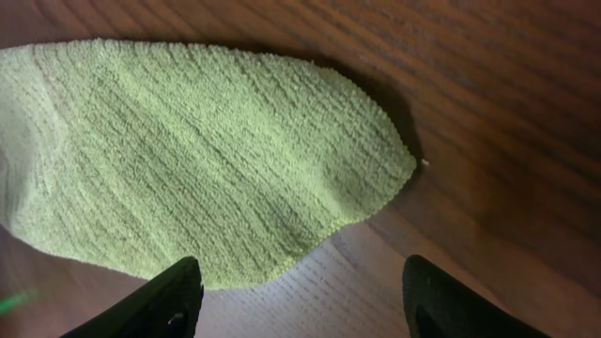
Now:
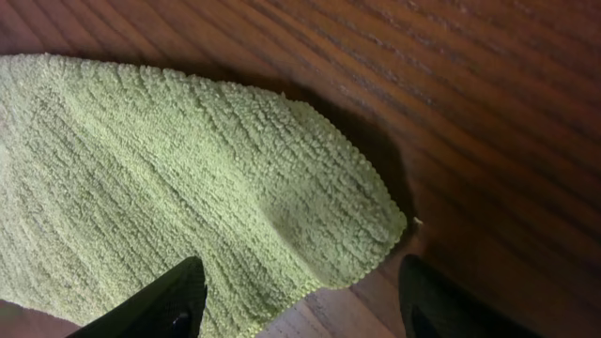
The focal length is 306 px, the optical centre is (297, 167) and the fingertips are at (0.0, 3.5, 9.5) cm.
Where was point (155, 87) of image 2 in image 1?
[204, 60]
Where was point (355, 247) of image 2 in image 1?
[375, 181]
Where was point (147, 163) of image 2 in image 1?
[193, 128]
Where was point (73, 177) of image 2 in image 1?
[127, 144]
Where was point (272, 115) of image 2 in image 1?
[305, 77]
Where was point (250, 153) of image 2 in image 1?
[288, 108]
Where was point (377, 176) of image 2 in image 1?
[391, 125]
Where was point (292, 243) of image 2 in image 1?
[322, 184]
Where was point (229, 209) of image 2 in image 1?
[265, 163]
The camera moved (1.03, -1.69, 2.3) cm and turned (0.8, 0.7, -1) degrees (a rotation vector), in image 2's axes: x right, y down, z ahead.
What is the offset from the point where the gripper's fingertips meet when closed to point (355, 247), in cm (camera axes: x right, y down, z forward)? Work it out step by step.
Same point in image 1: (375, 181)
Lens distortion: small
Corrected for the turn = (375, 181) rotated by (-0.8, -0.7, 1) degrees = (371, 187)
Disparity in y = 187 - 247 = -60 px
Pixels from centre = 187 - 167 = 20 px
Depth = (focal length * move down - pixels from centre * move ahead) / disparity = (306 * (-1.69) - 20 * 2.3) / (-60) = (-517.14 - 46) / (-60) = -563.14 / (-60) = 9.4 cm
Right of the camera = (x - centre x) * depth / focal length = (355 - 297) * 9.4 / 306 = 1.8 cm
Down from the camera = (y - centre y) * depth / focal length = (247 - 167) * 9.4 / 306 = 2.5 cm
From the fingertips = (right, down, depth) - fingertips = (1.8, 2.5, 9.4) - (0.0, 3.5, 9.5) = (1.8, -1.0, -0.1) cm
Is that point where the fingertips would close? yes
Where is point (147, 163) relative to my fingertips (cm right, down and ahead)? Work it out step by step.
Same point in image 1: (193, 128)
Lens distortion: small
Corrected for the turn = (193, 128) rotated by (-0.8, -0.7, 1) degrees = (190, 130)
Disparity in x = 190 - 147 = 43 px
Pixels from centre = 190 - 297 = -107 px
Depth = (focal length * move right - pixels from centre * move ahead) / disparity = (306 * 1.03 - (-107) * 2.3) / 43 = (315.18 - (-246.1)) / 43 = 561.28 / 43 = 13.1 cm
Right of the camera = (x - centre x) * depth / focal length = (147 - 297) * 13.1 / 306 = -6.4 cm
Down from the camera = (y - centre y) * depth / focal length = (163 - 167) * 13.1 / 306 = -0.2 cm
From the fingertips = (right, down, depth) - fingertips = (-6.4, -0.2, 13.1) - (0.0, 3.5, 9.5) = (-6.4, -3.7, 3.6) cm
Is that point where the fingertips would close? no
